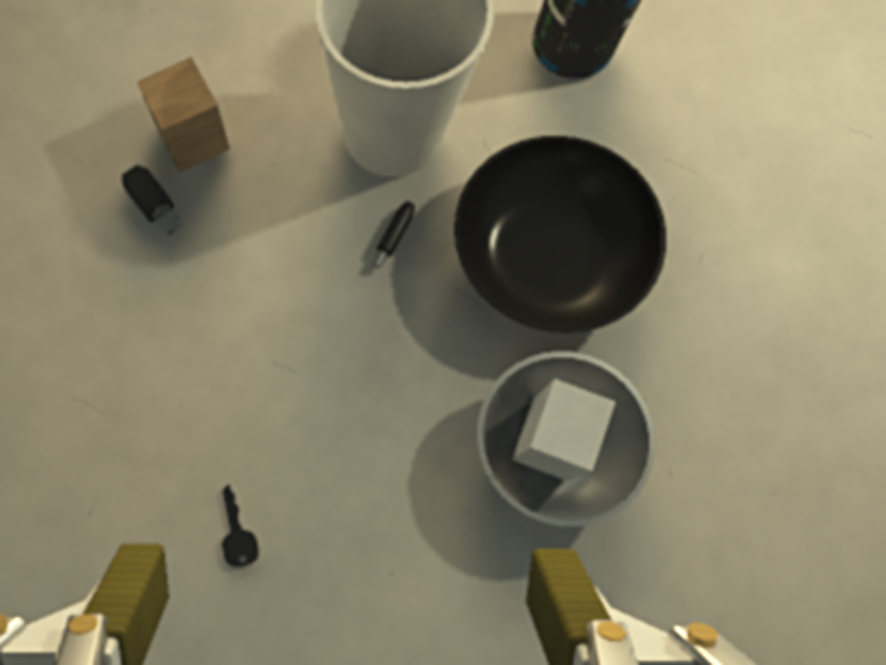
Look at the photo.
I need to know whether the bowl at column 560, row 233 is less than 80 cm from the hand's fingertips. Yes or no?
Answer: yes
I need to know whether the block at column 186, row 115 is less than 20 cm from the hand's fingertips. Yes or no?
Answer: no
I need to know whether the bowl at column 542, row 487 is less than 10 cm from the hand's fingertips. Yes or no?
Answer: no
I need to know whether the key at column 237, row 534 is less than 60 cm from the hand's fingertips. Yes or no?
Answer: yes
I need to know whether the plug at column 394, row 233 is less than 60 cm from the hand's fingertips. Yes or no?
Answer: yes
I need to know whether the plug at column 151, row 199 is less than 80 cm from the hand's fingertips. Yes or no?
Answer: yes
